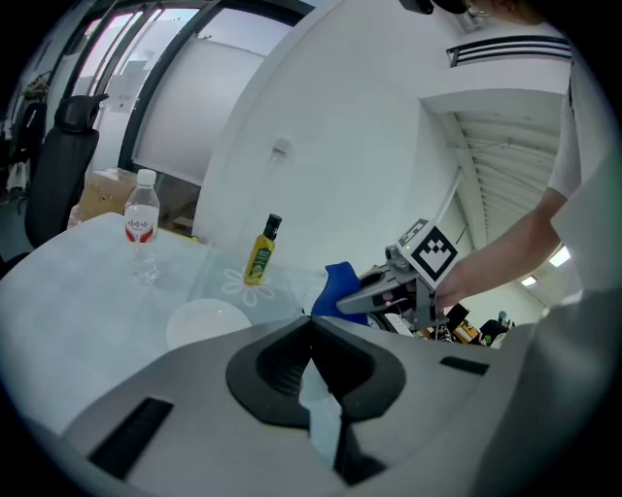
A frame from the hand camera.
- I'm checking: the point at <401, 190> further than 160 centimeters from the camera? Format: JSON
- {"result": false}
- Distance of the point at <306, 179> from the lens, in centimeters? Roughly is fine. Format: JSON
- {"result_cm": 96}
- Would you say the point at <321, 285> lies more than 30 centimeters from where the camera is? Format: JSON
- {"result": true}
- camera to the point at <253, 226> distance pls
Use centimeters. Roughly is fine. Format: JSON
- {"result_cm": 100}
- For the log: distance between the point at <218, 226> and the point at <306, 179>, in centimeters? Roughly is fine. Format: JSON
- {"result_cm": 70}
- Distance from the point at <321, 285> to the point at <253, 226>, in centimeters? Roughly is fine. Format: JSON
- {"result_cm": 69}
